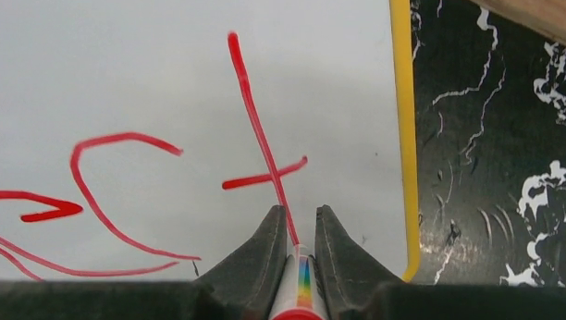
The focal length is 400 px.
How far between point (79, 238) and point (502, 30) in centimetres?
28.2

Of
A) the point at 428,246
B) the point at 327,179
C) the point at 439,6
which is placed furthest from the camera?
the point at 439,6

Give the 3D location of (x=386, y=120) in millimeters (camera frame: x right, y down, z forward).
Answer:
(36, -14, 139)

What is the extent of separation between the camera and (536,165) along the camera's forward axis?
0.779ft

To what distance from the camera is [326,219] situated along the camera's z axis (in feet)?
0.41

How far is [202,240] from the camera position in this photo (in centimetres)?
17.1

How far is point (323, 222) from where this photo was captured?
123mm

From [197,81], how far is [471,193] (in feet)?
0.61

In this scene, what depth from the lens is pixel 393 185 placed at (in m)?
0.16

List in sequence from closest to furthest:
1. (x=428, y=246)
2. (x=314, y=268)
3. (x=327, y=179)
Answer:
(x=314, y=268) < (x=327, y=179) < (x=428, y=246)

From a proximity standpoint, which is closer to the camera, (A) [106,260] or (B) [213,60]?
(B) [213,60]

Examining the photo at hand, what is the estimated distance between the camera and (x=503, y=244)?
0.745 feet

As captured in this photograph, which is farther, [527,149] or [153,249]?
[527,149]

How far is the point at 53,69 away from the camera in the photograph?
123 mm

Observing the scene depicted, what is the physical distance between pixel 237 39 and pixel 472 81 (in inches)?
7.77

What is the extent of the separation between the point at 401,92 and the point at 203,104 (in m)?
0.07

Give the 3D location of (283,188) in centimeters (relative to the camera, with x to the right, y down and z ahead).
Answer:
(0.0, 1.1, 15.7)

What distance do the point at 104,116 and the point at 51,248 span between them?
0.07 m

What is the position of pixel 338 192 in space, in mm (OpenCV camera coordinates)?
(23, 13, 159)

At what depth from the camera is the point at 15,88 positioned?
12.7 centimetres

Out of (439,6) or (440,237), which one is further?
(439,6)

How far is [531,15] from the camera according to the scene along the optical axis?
256mm

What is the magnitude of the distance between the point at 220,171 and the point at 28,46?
7.0 centimetres
